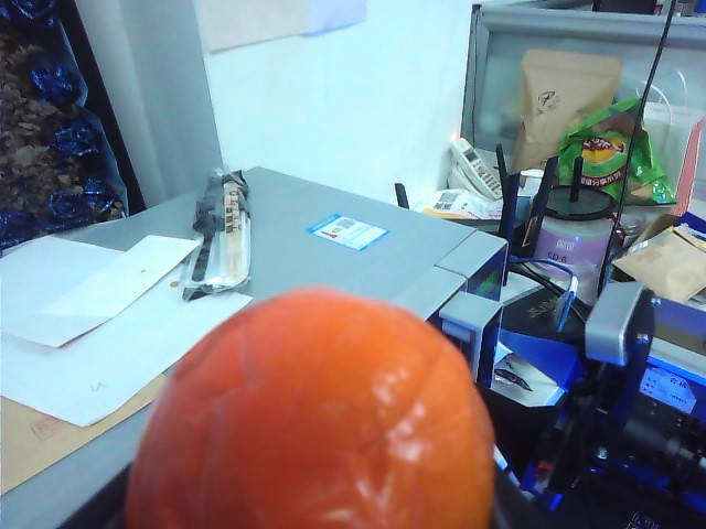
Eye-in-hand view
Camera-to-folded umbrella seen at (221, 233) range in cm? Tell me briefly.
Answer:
It's roughly 43.2 cm from the lens.
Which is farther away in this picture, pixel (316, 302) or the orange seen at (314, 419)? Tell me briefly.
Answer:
Pixel (316, 302) is more distant.
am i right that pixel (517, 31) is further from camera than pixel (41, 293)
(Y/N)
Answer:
Y.
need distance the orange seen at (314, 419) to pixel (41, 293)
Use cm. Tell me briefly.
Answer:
They're about 37.3 cm apart.
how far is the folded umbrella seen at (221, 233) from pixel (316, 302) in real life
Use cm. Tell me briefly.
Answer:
Somewhere around 35.4 cm.
